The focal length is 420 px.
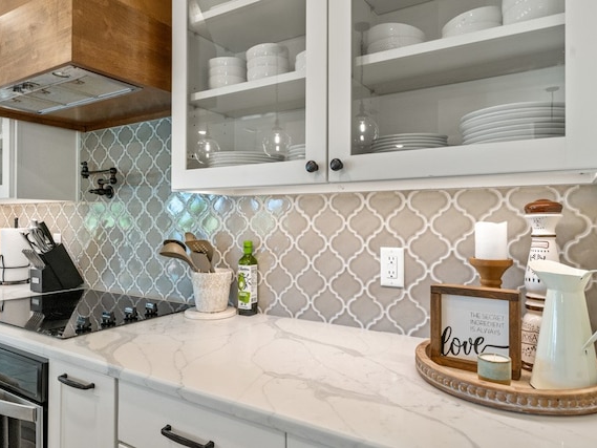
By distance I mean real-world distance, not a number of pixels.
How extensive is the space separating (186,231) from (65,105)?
0.71 metres

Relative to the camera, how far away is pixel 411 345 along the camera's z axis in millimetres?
1193

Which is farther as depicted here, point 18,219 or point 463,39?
point 18,219

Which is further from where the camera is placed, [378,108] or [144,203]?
[144,203]

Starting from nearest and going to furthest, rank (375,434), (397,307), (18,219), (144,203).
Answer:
(375,434) < (397,307) < (144,203) < (18,219)

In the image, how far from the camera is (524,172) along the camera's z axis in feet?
2.81

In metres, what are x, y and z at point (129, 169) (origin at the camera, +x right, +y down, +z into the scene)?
(-0.80, -0.26, 1.98)

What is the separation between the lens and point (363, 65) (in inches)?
41.6

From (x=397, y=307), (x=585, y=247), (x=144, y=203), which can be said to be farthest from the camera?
(x=144, y=203)

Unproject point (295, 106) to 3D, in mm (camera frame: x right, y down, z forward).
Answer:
(-9, -327, 1160)

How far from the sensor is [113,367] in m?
1.01

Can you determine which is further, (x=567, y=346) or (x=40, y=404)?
(x=40, y=404)

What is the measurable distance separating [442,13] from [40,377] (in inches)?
56.0

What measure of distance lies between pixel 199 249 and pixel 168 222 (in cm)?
36

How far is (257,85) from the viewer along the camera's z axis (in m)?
1.26

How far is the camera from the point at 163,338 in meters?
1.25

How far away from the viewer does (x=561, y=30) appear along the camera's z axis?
820mm

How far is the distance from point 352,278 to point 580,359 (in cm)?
69

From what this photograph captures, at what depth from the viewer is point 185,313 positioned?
1557 mm

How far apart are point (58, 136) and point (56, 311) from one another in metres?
0.96

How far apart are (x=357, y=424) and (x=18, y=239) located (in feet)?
7.32

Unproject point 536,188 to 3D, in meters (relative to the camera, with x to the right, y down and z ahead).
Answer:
(0.63, -0.09, 1.11)

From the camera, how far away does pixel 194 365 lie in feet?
3.34
